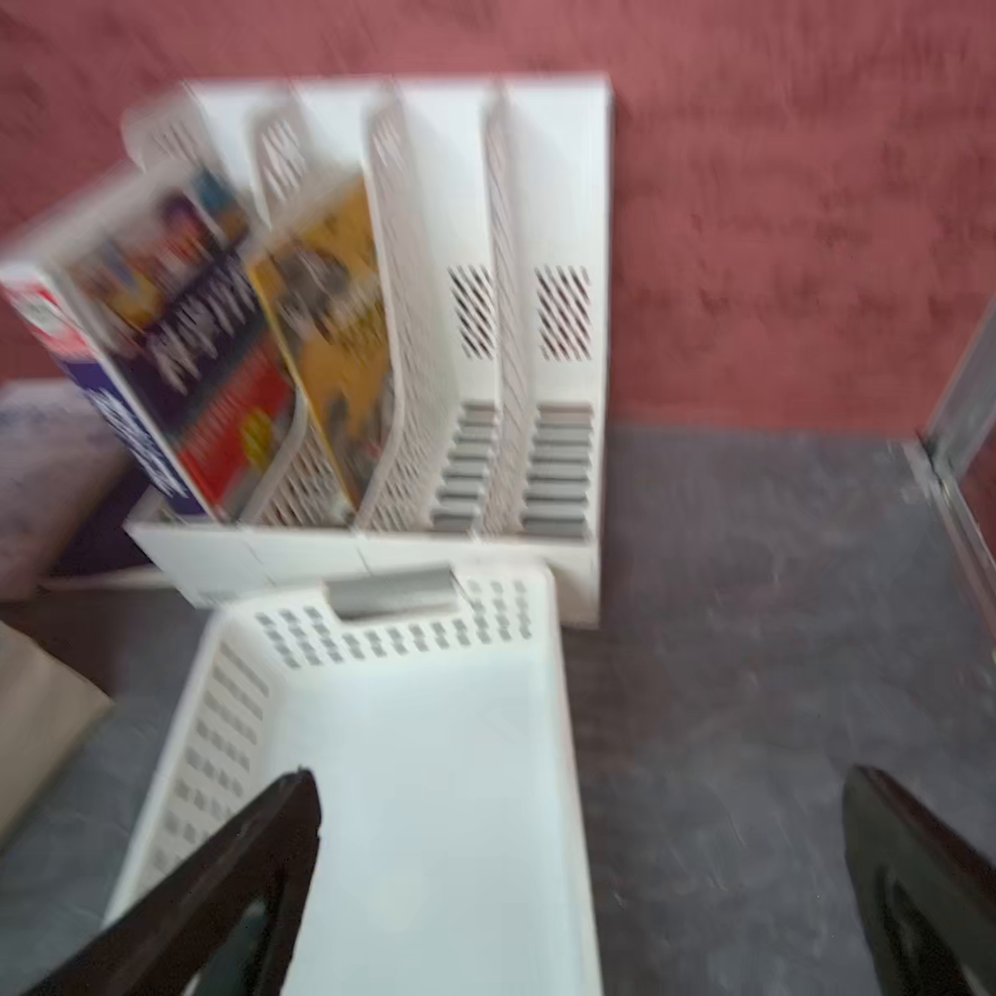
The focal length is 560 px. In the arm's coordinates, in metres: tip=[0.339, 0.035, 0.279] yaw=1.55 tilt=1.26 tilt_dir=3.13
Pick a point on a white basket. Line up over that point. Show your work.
White basket: at (412, 703)
Where the gripper would land: (588, 977)
Gap right in the image ≈ -0.120 m
Gap up in the image ≈ 0.145 m
Image right, in the arm's axes = (cos(yaw), sin(yaw)) = (cos(1.55), sin(1.55)) = (0.021, 1.000)
Image up, in the arm's axes = (-sin(yaw), cos(yaw)) = (-1.000, 0.021)
Move = gap right × image right + gap up × image up = -0.120 × (0.021, 1.000) + 0.145 × (-1.000, 0.021) = (-0.148, -0.117) m
Goal = tip + move = (0.339, 0.035) + (-0.148, -0.117) = (0.191, -0.082) m
Distance to move = √((-0.148)² + (-0.117)²) = 0.189 m
Lined up to begin with (within 0.02 m)? 0.189 ≥ 0.02, so no
